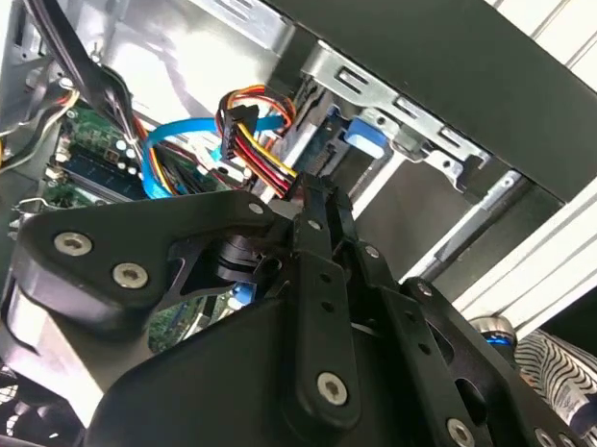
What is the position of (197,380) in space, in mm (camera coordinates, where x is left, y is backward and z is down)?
(16, -61, 25)

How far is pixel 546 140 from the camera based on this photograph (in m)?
0.142

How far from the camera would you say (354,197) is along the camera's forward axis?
0.591 feet

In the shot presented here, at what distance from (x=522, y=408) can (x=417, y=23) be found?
0.368 feet

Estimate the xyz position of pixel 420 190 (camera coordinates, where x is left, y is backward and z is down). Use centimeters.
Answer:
(-8.0, -25.2, -2.1)

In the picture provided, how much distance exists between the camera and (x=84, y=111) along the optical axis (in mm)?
297

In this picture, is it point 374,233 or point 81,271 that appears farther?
point 374,233

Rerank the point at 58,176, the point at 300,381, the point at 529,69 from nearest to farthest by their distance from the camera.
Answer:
the point at 300,381
the point at 529,69
the point at 58,176

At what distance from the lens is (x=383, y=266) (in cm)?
12.2

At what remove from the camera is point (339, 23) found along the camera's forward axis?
4.81 inches

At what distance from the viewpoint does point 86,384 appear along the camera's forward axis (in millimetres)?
62

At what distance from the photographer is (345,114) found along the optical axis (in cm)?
15.8

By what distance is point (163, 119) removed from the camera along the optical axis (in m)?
0.318

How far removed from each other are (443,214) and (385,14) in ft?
0.353

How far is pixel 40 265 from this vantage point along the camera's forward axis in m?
0.063

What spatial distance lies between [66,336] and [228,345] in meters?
0.028

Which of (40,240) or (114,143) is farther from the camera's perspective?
(114,143)

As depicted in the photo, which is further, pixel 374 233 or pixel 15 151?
pixel 15 151

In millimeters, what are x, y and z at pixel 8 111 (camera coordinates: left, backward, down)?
(173, -222, -66)

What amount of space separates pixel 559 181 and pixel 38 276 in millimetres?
173

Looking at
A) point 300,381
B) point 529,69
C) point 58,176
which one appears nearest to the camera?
point 300,381

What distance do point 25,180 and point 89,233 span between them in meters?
0.332

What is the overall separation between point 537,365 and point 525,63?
0.720 m
